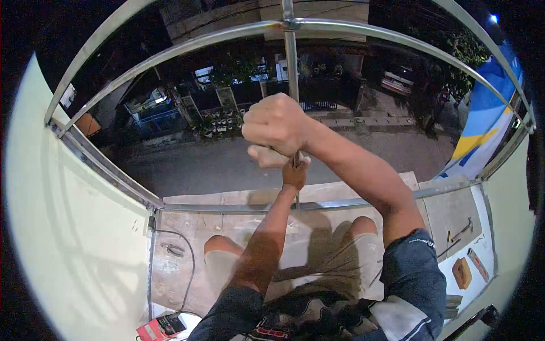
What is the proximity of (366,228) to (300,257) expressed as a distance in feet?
1.110

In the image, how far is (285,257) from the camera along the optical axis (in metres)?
0.758

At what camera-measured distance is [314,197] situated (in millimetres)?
832

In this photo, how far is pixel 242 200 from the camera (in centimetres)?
96.7

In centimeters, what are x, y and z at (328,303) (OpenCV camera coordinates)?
(17.3, 41.9, 42.0)

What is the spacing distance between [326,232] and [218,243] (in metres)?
0.489

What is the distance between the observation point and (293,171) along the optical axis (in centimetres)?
46.6

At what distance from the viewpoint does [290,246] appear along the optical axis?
2.611ft

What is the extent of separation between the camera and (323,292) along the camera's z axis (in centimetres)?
43.4

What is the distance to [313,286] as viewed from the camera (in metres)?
0.454

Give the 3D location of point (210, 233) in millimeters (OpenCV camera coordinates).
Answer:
(-362, 346, 893)

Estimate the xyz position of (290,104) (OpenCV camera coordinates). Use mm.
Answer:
(22, -94, 235)

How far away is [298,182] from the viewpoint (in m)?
0.469

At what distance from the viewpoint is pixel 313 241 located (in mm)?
754
